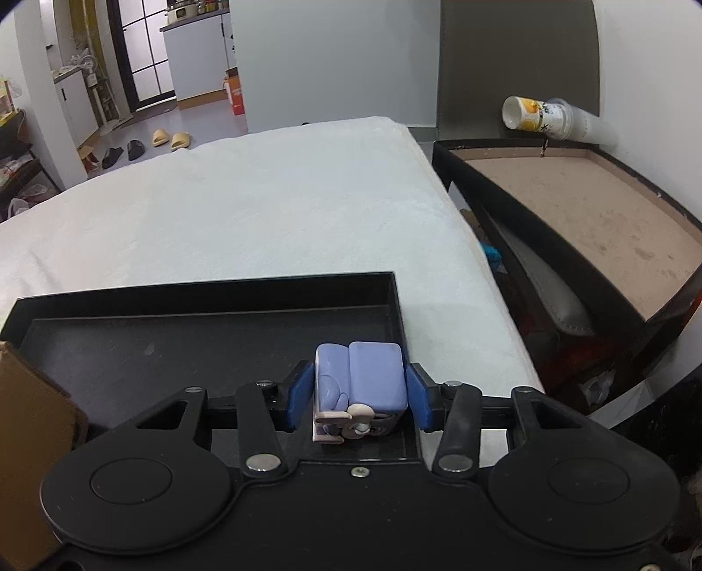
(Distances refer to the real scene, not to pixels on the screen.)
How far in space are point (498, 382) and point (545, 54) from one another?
631 millimetres

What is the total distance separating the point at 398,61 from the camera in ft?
3.741

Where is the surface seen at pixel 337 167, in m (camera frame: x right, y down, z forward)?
(-0.027, -0.148, 0.372)

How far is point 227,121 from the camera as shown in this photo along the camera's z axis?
171.8 centimetres

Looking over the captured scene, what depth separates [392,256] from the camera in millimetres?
271

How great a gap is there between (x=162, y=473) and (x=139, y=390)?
19.7cm

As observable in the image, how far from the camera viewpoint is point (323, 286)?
0.223 metres

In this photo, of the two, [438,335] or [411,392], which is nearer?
[411,392]

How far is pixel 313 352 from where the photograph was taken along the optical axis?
0.707 ft

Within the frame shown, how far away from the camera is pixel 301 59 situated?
1.094 meters

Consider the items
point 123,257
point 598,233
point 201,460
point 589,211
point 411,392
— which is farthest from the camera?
point 589,211

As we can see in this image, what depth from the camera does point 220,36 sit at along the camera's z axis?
166.1cm

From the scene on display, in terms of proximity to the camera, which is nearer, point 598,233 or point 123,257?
point 123,257

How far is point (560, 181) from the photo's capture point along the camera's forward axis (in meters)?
0.417

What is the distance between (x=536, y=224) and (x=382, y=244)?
0.505 ft

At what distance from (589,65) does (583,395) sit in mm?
664

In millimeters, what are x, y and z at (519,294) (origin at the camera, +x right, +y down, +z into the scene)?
(161, 3, 302)

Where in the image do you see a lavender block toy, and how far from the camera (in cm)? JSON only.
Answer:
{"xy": [360, 387], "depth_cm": 12.6}
